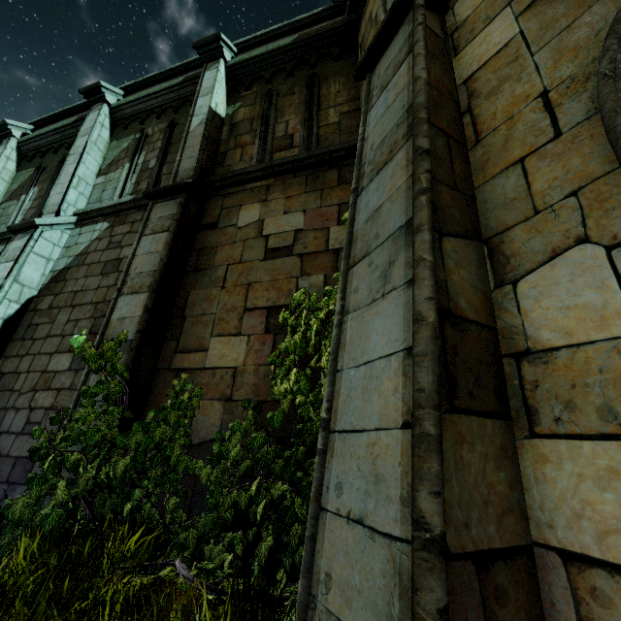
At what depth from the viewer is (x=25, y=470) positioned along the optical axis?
4297 mm

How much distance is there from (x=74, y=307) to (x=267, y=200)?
405cm

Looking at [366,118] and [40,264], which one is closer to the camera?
[366,118]

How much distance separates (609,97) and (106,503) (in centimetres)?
509

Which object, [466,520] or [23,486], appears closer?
[466,520]

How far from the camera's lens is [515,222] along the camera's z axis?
200 cm

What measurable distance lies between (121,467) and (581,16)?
5348mm

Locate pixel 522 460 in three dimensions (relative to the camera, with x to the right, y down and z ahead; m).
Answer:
(1.07, 0.76, 1.57)

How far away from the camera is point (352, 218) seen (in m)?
2.69

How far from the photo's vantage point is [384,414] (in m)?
1.53

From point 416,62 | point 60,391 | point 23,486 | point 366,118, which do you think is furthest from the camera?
point 60,391

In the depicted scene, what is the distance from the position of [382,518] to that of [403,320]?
2.98 feet

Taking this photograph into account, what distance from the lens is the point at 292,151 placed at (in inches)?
235

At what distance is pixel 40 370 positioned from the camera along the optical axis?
518cm

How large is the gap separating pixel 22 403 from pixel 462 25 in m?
7.71

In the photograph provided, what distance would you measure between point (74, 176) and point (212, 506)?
8061mm

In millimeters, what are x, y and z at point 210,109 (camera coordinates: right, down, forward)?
(-2125, -4260, 6570)

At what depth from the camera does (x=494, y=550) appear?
4.31ft

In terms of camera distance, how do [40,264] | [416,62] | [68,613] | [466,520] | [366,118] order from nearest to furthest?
[466,520] → [68,613] → [416,62] → [366,118] → [40,264]

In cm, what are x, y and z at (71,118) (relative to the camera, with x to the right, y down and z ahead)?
(-686, -550, 891)

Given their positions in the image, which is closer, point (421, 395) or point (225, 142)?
point (421, 395)

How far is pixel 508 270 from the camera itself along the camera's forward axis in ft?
6.37

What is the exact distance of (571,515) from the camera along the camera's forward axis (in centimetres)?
136
